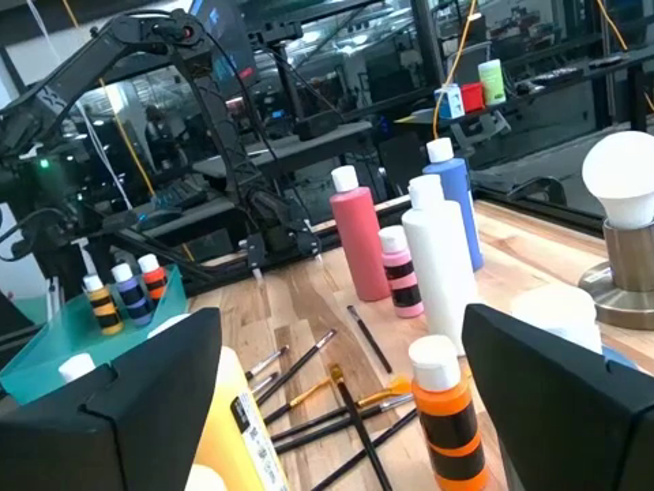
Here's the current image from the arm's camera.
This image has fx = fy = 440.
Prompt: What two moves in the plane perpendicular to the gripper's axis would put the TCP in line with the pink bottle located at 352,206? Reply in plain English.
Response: In gripper coordinates, pointing the fingers straight at the pink bottle located at 352,206 calls for a shift of 37 mm right and 81 mm down.

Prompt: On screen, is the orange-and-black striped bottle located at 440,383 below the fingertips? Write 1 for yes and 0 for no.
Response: 1.

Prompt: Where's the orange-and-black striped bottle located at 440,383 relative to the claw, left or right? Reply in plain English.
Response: Horizontally, the orange-and-black striped bottle located at 440,383 is offset from the gripper to the right.

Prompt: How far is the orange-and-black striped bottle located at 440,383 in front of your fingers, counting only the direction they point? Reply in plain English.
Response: Measured along the approach axis, the fingertips are short of the orange-and-black striped bottle located at 440,383 by 109 mm.

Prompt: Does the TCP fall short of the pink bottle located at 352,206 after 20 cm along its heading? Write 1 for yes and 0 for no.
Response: 1

